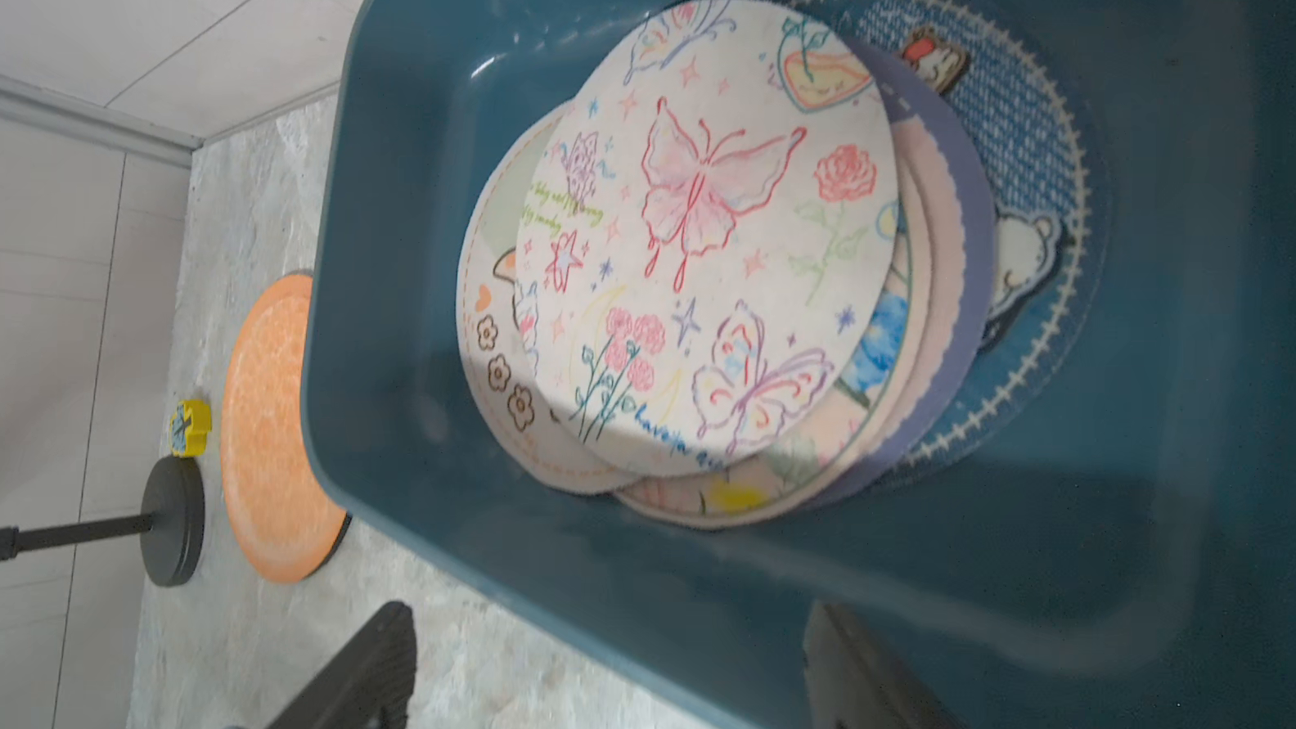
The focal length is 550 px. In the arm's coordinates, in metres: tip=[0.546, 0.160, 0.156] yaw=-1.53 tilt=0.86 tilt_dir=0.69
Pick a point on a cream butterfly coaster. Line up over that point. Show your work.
Cream butterfly coaster: at (707, 232)
Spot straight below the gripper: (823, 510)
Offset right in the image ≈ -0.035 m
Offset up in the image ≈ 0.100 m
Image right, in the arm's axes = (cos(yaw), sin(yaw)) = (cos(-1.53), sin(-1.53)) = (0.041, -0.999)
Image up, in the arm's axes = (-sin(yaw), cos(yaw)) = (0.999, 0.041)
Move = offset right · image right + offset up · image up = -0.035 · (0.041, -0.999) + 0.100 · (0.999, 0.041) = (0.098, 0.039) m
Target = tip + move = (0.546, 0.160) + (0.098, 0.039) = (0.644, 0.199) m
Distance to move = √(0.098² + 0.039²) = 0.105 m
Lined up before moving (within 0.02 m)? 0.105 ≥ 0.02, so no
